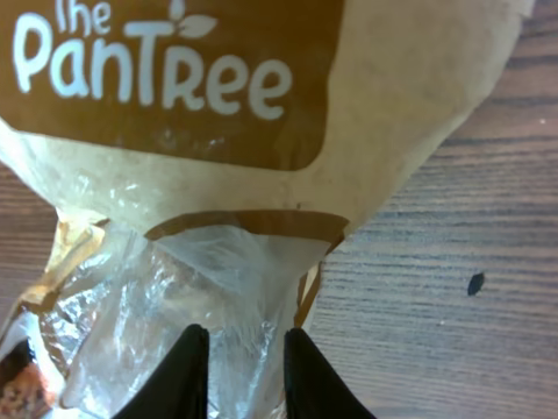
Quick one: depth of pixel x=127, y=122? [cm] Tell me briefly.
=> The distance from the camera to pixel x=127, y=122 is 6.8 cm.
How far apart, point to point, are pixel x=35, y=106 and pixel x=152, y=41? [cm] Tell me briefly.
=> The actual distance between pixel x=35, y=106 and pixel x=152, y=41 is close to 2.8 cm.
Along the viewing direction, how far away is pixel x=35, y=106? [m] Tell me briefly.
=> From the viewpoint of this photo, pixel x=35, y=106 is 0.070 m away.
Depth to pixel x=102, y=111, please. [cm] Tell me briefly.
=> In camera coordinates, pixel x=102, y=111 has a depth of 6.8 cm.
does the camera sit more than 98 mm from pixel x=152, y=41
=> no
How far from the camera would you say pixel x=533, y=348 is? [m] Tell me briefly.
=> Pixel x=533, y=348 lies at roughly 0.132 m from the camera.
